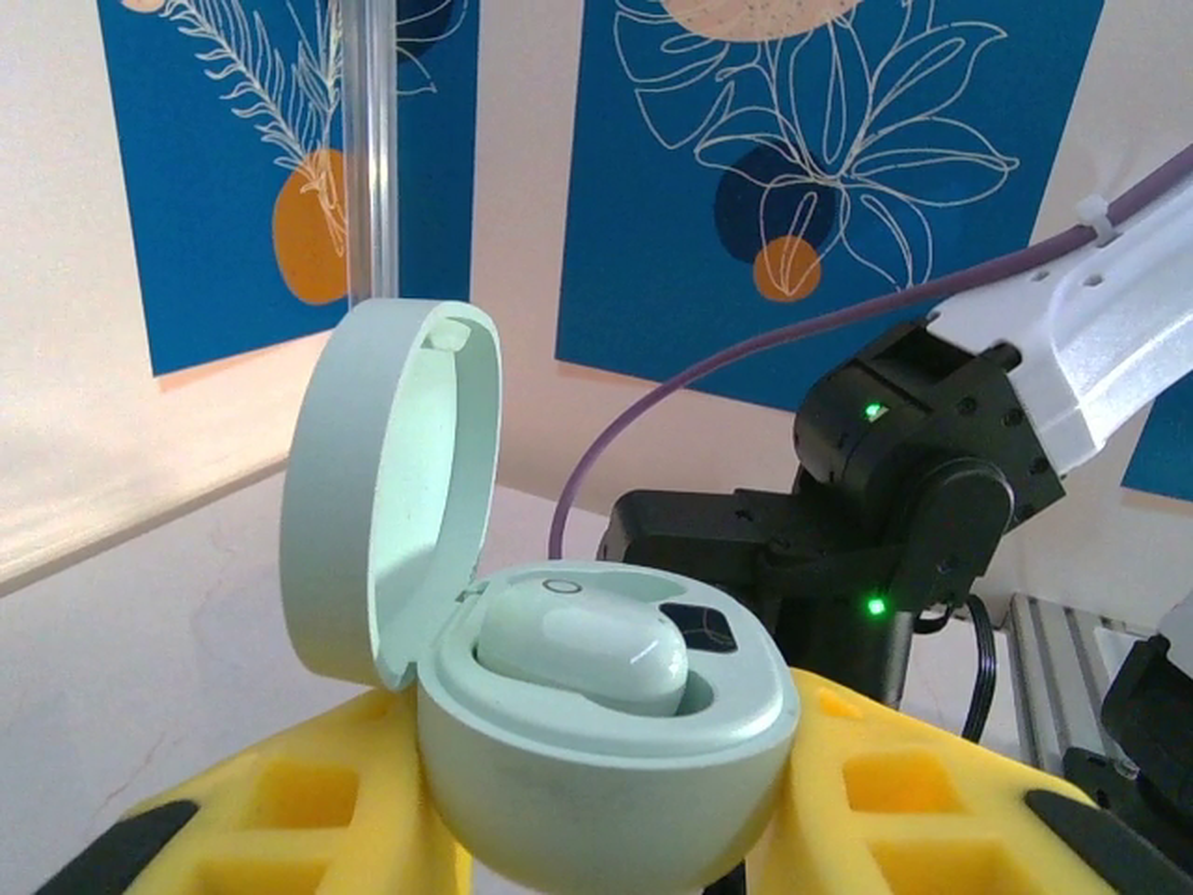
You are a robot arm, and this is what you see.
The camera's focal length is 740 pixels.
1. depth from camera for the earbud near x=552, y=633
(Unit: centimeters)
The earbud near x=552, y=633 sits about 7.0 centimeters away.
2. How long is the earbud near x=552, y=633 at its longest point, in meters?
close to 0.020 meters
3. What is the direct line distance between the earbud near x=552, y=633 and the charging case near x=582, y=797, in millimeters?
I'd say 15 millimeters.
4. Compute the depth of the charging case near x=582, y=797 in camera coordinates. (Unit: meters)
Estimated at 0.060 meters.
